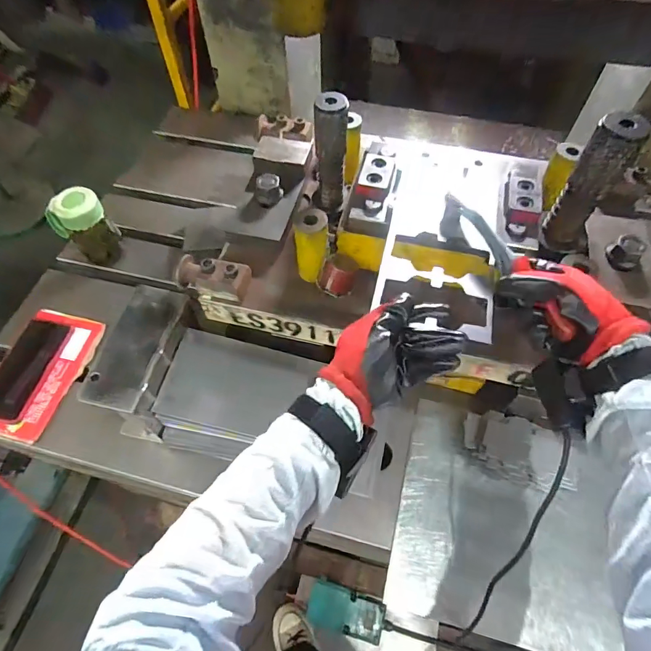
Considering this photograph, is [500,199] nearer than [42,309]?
Yes

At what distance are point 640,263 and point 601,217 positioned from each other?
3.30 inches

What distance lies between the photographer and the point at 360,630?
1083 mm

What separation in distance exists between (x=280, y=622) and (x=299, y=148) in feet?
3.87

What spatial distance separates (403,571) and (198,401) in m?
0.33

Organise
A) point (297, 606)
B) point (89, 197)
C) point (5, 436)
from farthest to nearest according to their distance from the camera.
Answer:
1. point (297, 606)
2. point (89, 197)
3. point (5, 436)

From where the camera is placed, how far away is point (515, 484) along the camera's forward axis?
0.54 m

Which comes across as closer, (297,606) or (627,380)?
(627,380)

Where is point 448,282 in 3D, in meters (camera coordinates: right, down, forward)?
(0.130, -0.045, 0.451)

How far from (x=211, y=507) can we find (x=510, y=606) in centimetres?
39.5

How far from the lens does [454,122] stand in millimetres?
1341

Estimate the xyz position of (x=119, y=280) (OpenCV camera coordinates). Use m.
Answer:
(-0.378, -0.082, 0.779)

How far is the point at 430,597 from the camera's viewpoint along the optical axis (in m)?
0.49

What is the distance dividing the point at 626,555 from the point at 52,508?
1548mm

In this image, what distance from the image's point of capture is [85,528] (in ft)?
4.83

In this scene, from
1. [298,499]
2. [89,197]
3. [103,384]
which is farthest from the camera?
[89,197]

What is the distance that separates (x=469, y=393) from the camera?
60.8cm

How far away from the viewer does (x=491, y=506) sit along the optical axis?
54.3 cm

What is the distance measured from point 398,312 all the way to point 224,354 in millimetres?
264

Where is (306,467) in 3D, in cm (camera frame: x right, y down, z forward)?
(-1.5, 11.2, 33.4)

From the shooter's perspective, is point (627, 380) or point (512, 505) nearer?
point (627, 380)

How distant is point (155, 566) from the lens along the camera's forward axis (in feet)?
0.94

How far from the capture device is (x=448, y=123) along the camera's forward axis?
1337 millimetres
